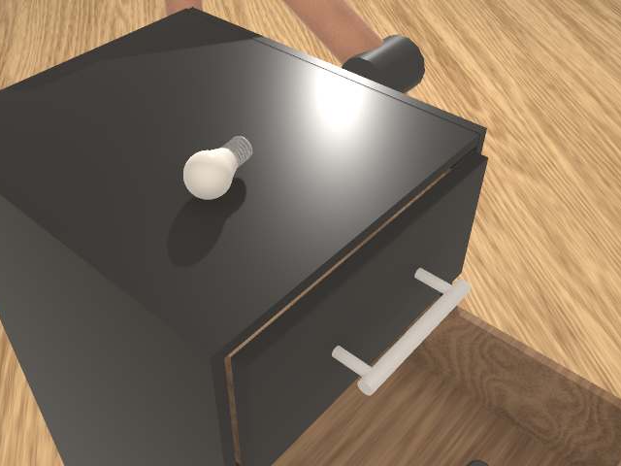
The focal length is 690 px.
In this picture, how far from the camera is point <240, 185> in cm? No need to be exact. Point <240, 185> sits about 44 cm away.
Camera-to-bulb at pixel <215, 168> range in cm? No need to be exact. The depth is 41 cm.
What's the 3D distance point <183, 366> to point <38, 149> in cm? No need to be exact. Close to 20 cm.
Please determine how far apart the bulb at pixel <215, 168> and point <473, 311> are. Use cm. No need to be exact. Around 73 cm, point to point.
